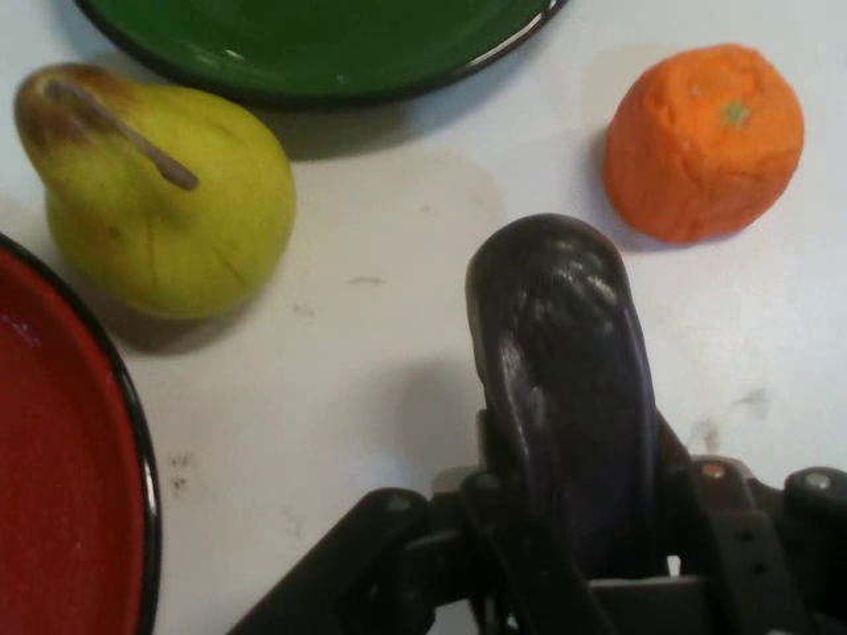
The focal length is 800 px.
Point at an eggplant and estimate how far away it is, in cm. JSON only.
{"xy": [568, 382], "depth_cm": 15.9}
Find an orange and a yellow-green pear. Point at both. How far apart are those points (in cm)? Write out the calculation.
Orange: at (706, 143), depth ~ 25.0 cm
Yellow-green pear: at (164, 197), depth ~ 22.2 cm
Offset in the image plane ~ 16.0 cm
Depth offset = 25.0 - 22.2 = 2.8 cm
Distance = sqrt(offset in the image plane**2 + depth offset**2) = sqrt(16.0**2 + 2.8**2) = 16.2 cm
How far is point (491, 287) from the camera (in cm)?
16.6
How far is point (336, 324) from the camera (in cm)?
28.2
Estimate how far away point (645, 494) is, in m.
0.154
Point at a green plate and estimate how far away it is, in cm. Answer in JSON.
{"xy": [318, 46], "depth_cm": 30.4}
